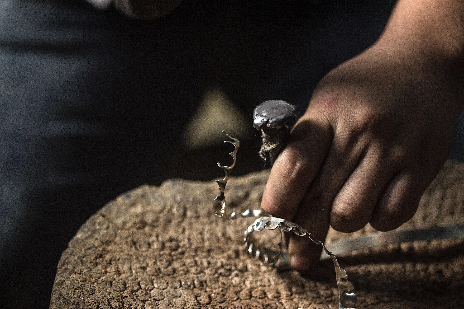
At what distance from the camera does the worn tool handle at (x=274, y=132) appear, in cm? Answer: 30.8cm
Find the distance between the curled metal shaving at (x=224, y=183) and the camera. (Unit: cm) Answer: 33.5cm
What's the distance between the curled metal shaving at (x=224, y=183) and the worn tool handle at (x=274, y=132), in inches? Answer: 1.9in
